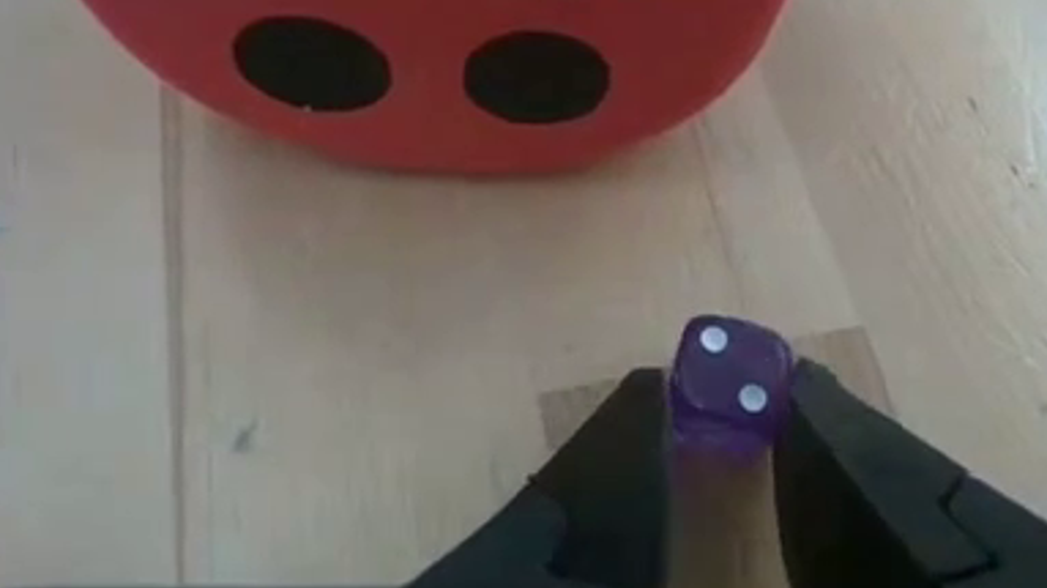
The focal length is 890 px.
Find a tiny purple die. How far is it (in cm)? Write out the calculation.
Location: (725, 378)
Endpoints: (718, 449), (740, 320)
Apparent size = √((740 − 718)² + (449 − 320)²) = 131 px
Physical size ≈ 1.5 cm
Distance = focal length × physical size / apparent size = 890 × 1.5 / 131 = 10.2 cm
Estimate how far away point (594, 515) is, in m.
0.068
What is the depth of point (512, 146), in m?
0.115
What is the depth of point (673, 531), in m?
0.108
